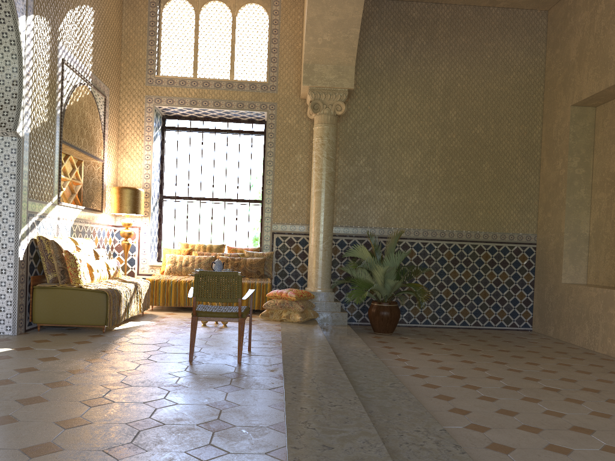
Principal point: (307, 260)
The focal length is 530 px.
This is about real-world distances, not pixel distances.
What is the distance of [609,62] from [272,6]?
310 inches

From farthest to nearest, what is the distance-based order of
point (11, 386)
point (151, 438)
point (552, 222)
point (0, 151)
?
point (552, 222) → point (0, 151) → point (11, 386) → point (151, 438)

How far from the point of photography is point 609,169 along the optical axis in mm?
11963

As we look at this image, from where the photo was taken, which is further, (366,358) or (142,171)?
(142,171)

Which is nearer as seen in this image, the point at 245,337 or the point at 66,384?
the point at 66,384

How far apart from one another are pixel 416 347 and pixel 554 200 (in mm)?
5563

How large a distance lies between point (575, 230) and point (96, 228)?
36.4 feet

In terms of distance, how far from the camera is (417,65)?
13635 mm

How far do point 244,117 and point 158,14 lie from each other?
3232 millimetres

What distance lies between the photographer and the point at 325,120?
12.6 meters

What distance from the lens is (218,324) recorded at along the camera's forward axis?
10415 millimetres

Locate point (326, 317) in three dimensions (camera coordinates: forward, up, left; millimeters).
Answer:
(12358, -1340, -440)

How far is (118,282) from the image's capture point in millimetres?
10292

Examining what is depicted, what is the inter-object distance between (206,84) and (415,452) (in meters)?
11.2

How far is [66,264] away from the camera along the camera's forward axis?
29.3ft

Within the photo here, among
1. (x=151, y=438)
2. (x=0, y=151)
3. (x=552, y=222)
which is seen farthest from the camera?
(x=552, y=222)

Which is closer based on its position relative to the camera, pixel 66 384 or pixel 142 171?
pixel 66 384

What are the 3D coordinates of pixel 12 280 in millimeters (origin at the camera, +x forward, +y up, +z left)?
(8322, -310, 4619)

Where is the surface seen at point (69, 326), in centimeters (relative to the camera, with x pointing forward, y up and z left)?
(885, -110, 395)

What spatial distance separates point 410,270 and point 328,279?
196 cm

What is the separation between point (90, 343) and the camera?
8.01m

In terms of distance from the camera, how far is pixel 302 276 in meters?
13.6

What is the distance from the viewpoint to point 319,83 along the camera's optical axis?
40.7 feet
